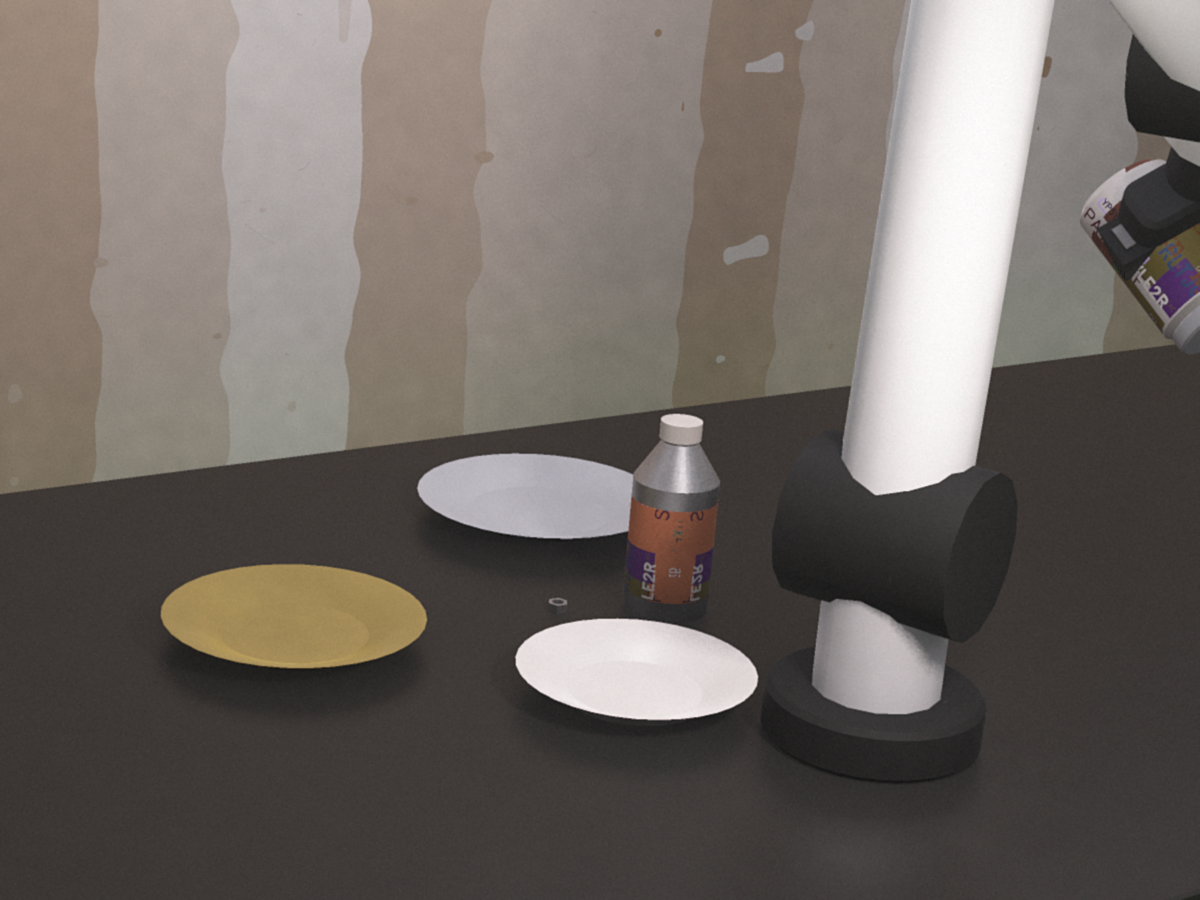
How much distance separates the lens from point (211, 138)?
1.905 meters

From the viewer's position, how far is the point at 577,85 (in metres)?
2.093

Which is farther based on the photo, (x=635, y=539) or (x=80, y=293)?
(x=80, y=293)

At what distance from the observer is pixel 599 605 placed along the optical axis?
5.361 ft

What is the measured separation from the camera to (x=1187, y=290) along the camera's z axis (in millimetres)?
1727

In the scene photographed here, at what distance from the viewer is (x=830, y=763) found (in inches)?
55.00

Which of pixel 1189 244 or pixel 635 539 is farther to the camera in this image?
pixel 1189 244

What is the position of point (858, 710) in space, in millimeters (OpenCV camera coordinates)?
(162, 164, 1412)

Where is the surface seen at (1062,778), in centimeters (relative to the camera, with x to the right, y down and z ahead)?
(29.3, 20.8, 142.2)

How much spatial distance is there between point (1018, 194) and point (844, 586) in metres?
0.261

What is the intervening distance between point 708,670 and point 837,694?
0.405 feet

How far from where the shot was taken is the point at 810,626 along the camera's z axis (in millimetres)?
1628

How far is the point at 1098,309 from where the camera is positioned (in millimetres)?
2584

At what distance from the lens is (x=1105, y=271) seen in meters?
2.571

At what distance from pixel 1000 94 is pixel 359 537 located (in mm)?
651

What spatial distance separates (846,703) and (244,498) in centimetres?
58.8

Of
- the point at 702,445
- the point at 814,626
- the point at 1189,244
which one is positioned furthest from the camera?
the point at 702,445
